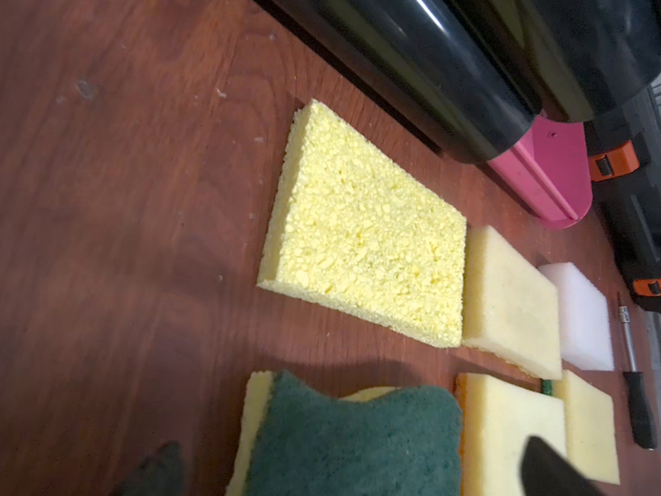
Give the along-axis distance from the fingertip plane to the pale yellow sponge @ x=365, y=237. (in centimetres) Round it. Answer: 8
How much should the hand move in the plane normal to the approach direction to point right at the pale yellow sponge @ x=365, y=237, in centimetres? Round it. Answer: 0 to the right, 2 up
